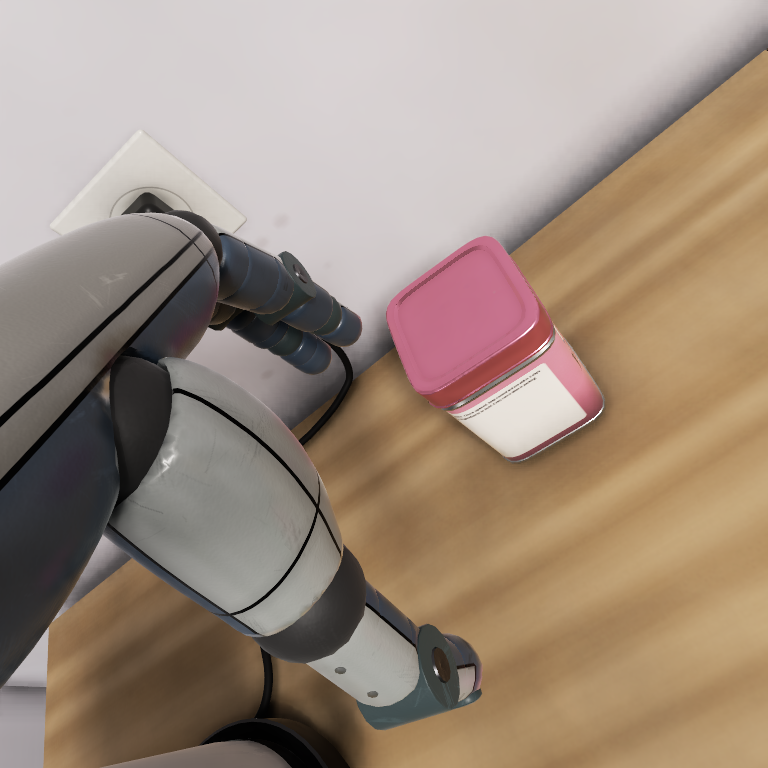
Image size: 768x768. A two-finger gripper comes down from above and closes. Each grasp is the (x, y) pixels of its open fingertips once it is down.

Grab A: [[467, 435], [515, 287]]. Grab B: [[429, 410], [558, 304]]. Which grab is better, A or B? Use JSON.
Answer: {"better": "B", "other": "finger_hits_object"}

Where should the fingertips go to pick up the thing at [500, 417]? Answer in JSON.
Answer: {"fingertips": [[425, 402], [549, 293]]}

